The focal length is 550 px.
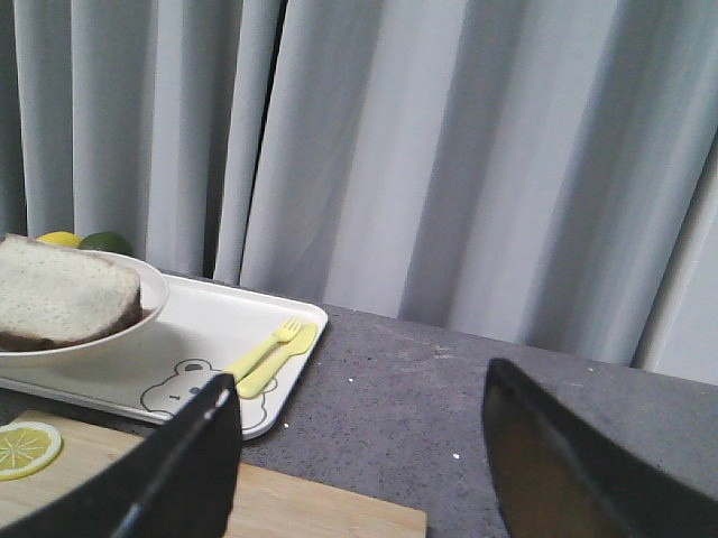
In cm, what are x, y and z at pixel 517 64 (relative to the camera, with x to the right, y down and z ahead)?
(18.6, -22.0, 63.8)

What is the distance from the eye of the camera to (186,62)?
66.6cm

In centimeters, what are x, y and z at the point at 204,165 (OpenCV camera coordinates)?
(-19.7, -11.9, 72.4)

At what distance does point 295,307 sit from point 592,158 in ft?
1.303

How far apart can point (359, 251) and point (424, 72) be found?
0.785 feet

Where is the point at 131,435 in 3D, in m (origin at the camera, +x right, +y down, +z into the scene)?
(-0.174, 0.139, 0.433)

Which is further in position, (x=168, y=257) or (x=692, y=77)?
(x=168, y=257)

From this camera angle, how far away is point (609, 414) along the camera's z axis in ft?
1.917

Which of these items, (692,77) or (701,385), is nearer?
(692,77)

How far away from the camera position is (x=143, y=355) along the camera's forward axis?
55.7 centimetres

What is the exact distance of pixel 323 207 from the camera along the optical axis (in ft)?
2.416

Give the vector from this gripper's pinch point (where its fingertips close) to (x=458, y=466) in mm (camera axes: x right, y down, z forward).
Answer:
(85, 148, 358)

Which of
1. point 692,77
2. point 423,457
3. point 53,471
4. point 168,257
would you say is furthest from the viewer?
point 168,257

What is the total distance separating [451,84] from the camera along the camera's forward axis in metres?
0.625

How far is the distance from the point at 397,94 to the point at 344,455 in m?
0.411

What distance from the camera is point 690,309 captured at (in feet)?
2.120

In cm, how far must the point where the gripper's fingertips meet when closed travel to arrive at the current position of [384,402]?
44.4

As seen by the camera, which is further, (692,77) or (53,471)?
(692,77)

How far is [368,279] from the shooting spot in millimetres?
737

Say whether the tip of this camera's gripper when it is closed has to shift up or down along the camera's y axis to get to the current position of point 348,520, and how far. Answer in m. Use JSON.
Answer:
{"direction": "down", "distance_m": 0.150}

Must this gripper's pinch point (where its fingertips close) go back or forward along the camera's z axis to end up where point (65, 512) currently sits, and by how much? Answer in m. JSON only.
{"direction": "back", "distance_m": 0.049}

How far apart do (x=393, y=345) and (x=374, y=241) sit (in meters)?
0.143

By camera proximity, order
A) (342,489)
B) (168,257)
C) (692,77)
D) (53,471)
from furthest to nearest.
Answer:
(168,257) > (692,77) > (342,489) > (53,471)

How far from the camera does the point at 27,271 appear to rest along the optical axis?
532 mm

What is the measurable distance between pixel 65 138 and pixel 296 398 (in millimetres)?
512

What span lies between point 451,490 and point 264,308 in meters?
0.330

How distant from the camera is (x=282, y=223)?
0.721m
